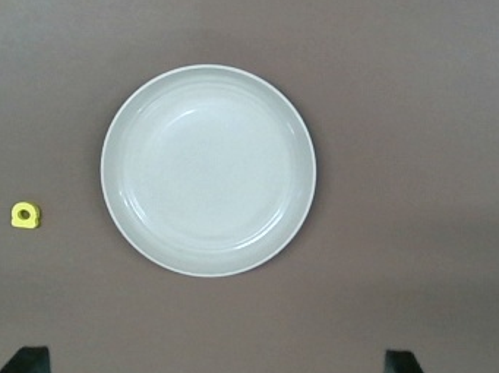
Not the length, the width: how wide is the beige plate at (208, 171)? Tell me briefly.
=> 7.8 inches
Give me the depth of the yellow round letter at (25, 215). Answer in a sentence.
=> Its depth is about 21.7 inches.
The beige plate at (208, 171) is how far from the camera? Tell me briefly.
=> Depth: 21.3 inches.
